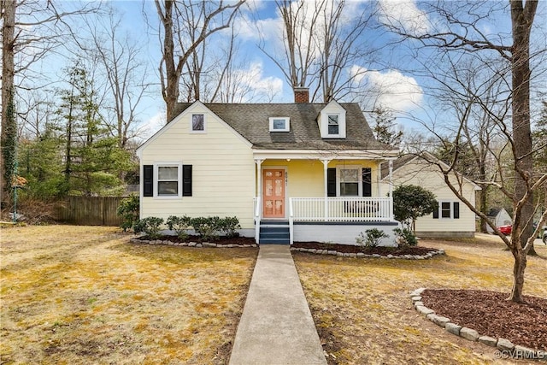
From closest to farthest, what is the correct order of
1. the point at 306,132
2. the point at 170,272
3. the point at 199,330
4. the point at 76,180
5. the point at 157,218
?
the point at 199,330 → the point at 170,272 → the point at 157,218 → the point at 306,132 → the point at 76,180

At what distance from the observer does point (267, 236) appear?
10.5 m

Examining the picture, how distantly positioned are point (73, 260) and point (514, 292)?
9682 millimetres

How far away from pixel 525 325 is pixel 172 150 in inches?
435

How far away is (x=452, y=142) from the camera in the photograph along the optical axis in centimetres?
504

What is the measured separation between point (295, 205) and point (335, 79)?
44.5 ft

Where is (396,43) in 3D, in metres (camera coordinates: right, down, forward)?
(2.91, -3.31, 6.82)

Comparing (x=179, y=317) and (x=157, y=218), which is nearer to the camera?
(x=179, y=317)

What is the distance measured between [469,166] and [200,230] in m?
8.42

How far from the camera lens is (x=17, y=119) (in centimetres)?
1568

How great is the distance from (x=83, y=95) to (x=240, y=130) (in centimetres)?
1120

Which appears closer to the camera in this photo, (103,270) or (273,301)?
(273,301)

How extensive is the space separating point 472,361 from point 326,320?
5.78ft

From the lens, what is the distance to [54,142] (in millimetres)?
16719

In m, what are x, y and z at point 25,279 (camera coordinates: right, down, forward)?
(-5.09, 2.00, 5.88)

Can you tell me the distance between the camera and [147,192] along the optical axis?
36.9 ft

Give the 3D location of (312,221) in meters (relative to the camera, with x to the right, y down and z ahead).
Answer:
(1.46, 1.47, 10.77)

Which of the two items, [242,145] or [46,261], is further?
[242,145]

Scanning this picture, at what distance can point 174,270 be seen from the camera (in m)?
6.89

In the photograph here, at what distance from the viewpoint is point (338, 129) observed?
12883 millimetres

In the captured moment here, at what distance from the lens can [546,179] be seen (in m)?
4.22

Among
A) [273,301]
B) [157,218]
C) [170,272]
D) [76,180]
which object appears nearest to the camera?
[273,301]

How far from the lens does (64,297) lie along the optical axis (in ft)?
16.5
